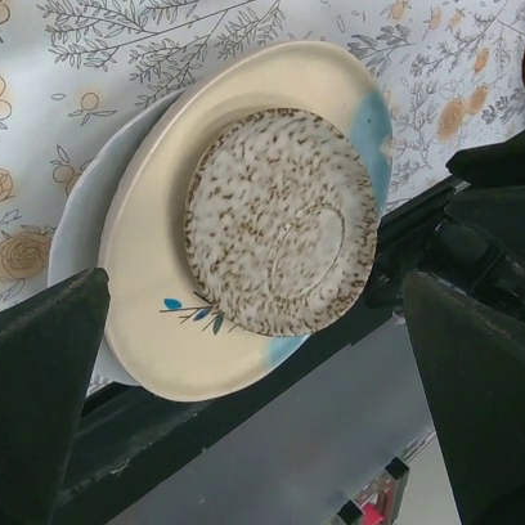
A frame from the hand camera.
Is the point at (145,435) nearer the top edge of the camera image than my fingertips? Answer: No.
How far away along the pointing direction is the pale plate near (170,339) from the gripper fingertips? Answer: ~3.8 centimetres.
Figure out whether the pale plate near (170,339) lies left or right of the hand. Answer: Left.
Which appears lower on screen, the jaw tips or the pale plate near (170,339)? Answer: The pale plate near (170,339).
